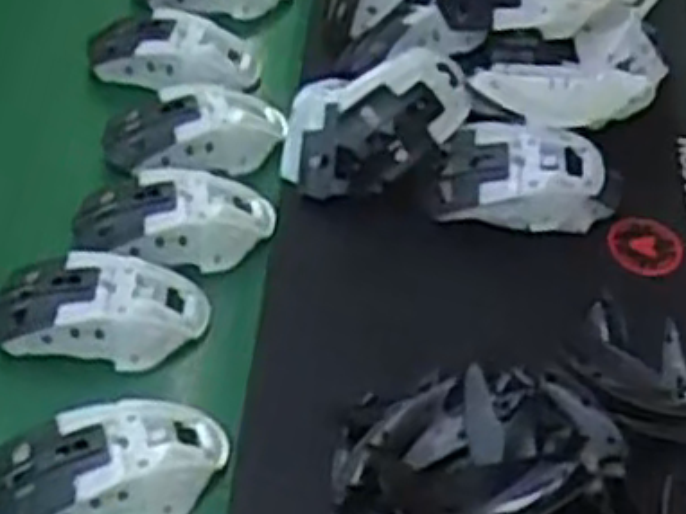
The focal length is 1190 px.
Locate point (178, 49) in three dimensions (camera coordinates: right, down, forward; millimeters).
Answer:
(-110, -140, 807)

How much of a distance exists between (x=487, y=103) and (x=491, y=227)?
0.080 meters

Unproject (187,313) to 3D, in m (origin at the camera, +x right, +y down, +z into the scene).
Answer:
(-0.087, 0.032, 0.683)

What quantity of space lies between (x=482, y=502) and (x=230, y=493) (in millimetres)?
131

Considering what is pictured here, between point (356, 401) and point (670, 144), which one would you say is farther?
point (670, 144)

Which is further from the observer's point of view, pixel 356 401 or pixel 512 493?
pixel 356 401

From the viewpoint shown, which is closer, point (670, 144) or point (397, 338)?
point (397, 338)

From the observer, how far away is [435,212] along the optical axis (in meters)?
0.736

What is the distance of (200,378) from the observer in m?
0.664

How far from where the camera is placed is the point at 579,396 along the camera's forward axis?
2.029ft

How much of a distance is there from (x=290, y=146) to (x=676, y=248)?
25.8 cm

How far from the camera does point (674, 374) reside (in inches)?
26.33

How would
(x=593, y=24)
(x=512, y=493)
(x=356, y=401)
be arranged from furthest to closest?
(x=593, y=24) > (x=356, y=401) > (x=512, y=493)

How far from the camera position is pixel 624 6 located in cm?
82.7

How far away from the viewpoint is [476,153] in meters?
0.725

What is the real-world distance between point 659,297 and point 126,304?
0.322 meters

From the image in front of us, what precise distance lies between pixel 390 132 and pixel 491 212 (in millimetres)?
81

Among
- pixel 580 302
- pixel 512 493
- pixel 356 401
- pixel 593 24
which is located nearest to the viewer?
pixel 512 493

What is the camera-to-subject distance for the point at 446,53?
80.0 cm

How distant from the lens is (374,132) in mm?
724

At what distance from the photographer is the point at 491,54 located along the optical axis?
0.791 m

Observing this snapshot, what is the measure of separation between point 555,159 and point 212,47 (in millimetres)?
250

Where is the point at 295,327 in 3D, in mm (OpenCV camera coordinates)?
(-27, 40, 682)
